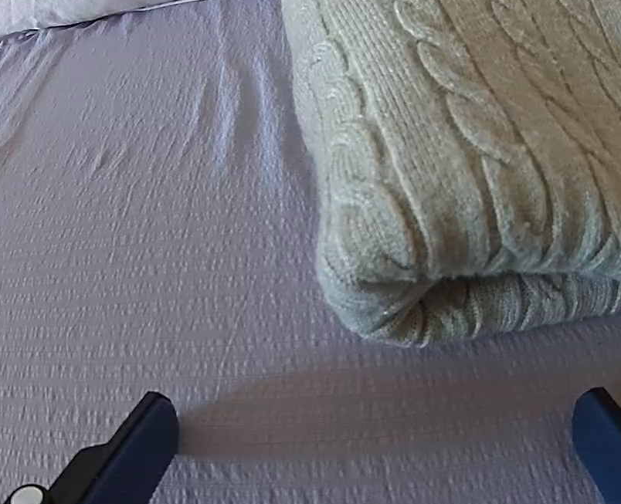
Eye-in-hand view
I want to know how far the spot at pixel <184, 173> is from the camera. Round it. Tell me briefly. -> Looks like 17 centimetres.
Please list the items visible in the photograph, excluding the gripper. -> A folded knit item, a sheet and part of a pale fabric item
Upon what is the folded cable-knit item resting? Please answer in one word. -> Sheet
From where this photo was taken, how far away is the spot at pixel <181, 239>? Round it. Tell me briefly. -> Estimated at 15 centimetres.
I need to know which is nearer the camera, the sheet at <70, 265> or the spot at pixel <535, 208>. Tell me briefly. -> The spot at pixel <535, 208>, I think.
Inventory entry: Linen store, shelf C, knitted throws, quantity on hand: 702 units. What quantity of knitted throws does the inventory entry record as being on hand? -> 702 units
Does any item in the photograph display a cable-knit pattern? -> Yes, one does.
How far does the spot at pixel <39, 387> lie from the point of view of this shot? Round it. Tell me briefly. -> That's 12 centimetres.
